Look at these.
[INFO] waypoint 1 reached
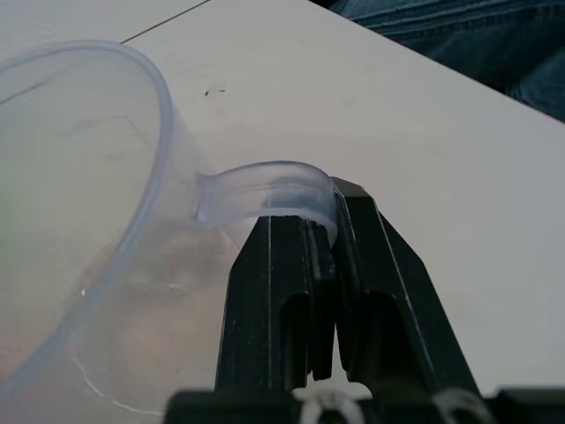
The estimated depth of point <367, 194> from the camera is 72 mm.
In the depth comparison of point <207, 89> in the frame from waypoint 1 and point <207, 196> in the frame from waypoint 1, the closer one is point <207, 196> in the frame from waypoint 1.
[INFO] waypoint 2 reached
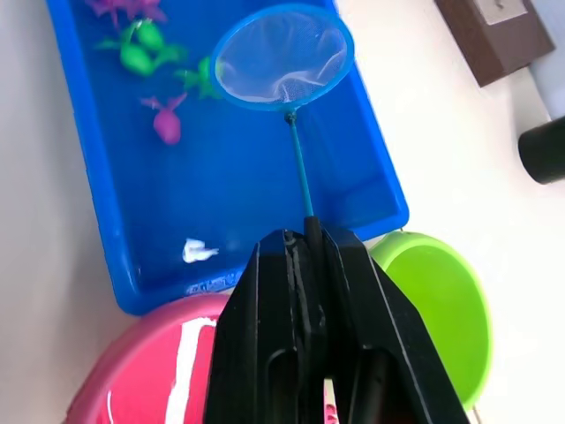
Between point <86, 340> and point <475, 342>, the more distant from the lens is point <475, 342>.
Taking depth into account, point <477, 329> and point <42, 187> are 300 mm apart.
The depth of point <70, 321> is 194 mm.
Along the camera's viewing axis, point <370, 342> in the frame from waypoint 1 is 59 mm out.
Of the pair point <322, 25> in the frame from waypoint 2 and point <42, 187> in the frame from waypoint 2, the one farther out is point <42, 187> in the frame from waypoint 2.
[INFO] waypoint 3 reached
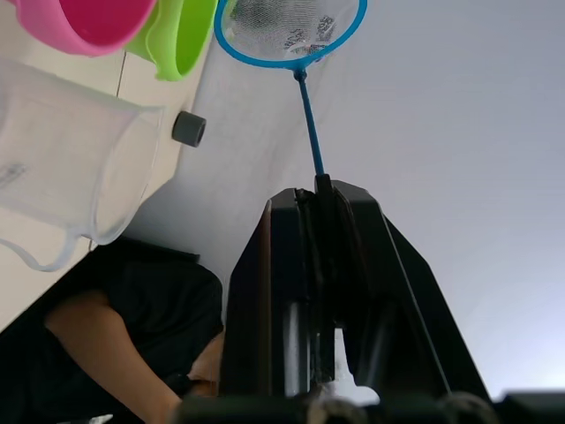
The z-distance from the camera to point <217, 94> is 768 mm.
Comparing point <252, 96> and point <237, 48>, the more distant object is point <252, 96>.
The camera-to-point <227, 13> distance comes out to 178 mm.
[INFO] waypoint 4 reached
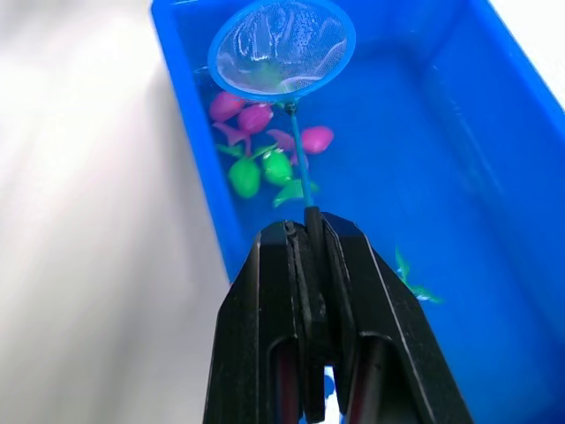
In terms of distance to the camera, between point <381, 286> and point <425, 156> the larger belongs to point <425, 156>.
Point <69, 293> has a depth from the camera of 200 mm.
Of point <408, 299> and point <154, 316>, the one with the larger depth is point <154, 316>.
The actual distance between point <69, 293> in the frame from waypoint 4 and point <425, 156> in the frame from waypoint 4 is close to 237 mm.
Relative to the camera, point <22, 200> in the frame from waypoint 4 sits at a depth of 220 mm.
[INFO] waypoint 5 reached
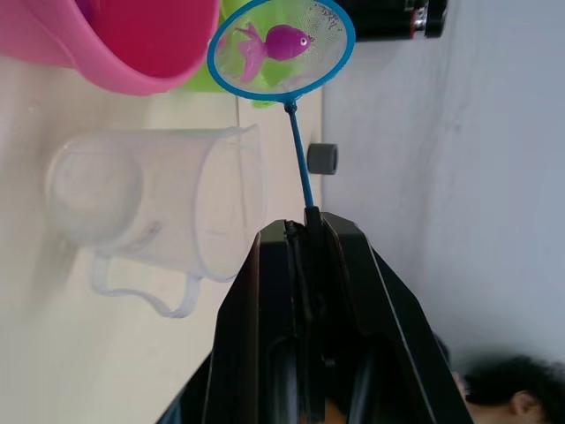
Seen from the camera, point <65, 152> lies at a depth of 208 mm.
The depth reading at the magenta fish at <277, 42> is 176 mm.
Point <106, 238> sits 205 mm from the camera.
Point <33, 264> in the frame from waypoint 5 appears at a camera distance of 195 mm.
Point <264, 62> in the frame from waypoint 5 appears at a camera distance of 177 mm.
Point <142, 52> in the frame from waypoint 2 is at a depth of 235 mm.
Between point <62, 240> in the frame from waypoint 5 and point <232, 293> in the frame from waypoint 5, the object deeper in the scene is point <62, 240> in the frame from waypoint 5.
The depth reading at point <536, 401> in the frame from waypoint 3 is 52 mm.
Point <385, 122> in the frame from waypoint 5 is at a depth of 733 mm.
